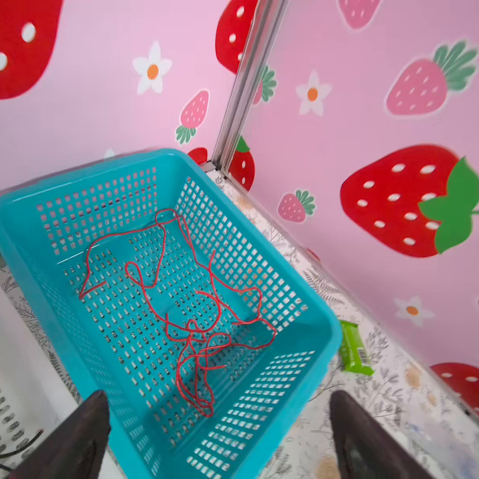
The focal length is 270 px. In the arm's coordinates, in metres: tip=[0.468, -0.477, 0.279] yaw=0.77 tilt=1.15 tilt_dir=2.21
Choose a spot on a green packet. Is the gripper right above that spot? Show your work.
Green packet: at (353, 348)
Spot straight below the gripper: (157, 448)
Error right in the picture ≈ 0.282 m
Error up in the picture ≈ 0.122 m
Picture right, in the arm's axes = (cos(yaw), sin(yaw)) = (cos(0.77), sin(0.77)) = (0.718, 0.696)
Picture up, in the arm's axes = (-sin(yaw), cos(yaw)) = (-0.696, 0.718)
Move = error right × picture right + error up × picture up = 0.282 × (0.718, 0.696) + 0.122 × (-0.696, 0.718) = (0.118, 0.284) m
New position = tip + move = (0.468, -0.477) + (0.118, 0.284) = (0.586, -0.193) m
Length of the move = √(0.118² + 0.284²) = 0.308 m
Lined up (within 0.02 m)? 0.308 ≥ 0.02, so no
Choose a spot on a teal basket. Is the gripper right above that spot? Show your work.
Teal basket: at (326, 331)
Spot straight below the gripper: (157, 448)
Error right in the picture ≈ 0.176 m
Error up in the picture ≈ 0.105 m
Picture right, in the arm's axes = (cos(yaw), sin(yaw)) = (cos(0.77), sin(0.77)) = (0.718, 0.696)
Picture up, in the arm's axes = (-sin(yaw), cos(yaw)) = (-0.696, 0.718)
Move = error right × picture right + error up × picture up = 0.176 × (0.718, 0.696) + 0.105 × (-0.696, 0.718) = (0.053, 0.198) m
New position = tip + move = (0.468, -0.477) + (0.053, 0.198) = (0.521, -0.279) m
Length of the move = √(0.053² + 0.198²) = 0.205 m
Lined up (within 0.02 m)? 0.205 ≥ 0.02, so no
